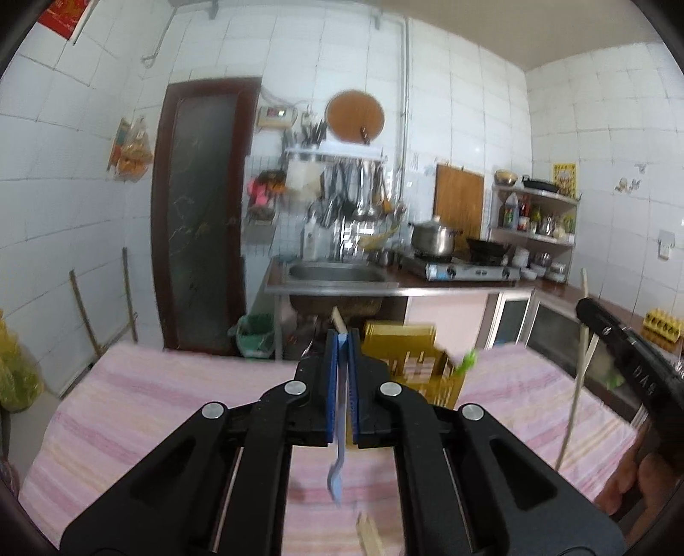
Let me check the distance from the surface at (391, 172) to the surface at (283, 425).
Answer: 1.66 meters
what depth is the surface at (293, 235) at
Answer: 1.53 meters
In three-dimensional space, how far apart are the surface at (236, 143) and the surface at (389, 187)?
Answer: 0.97 meters
Ranking the surface at (236, 143) and the surface at (389, 187) by distance from the camera, which comes out farther?
Answer: The surface at (389, 187)
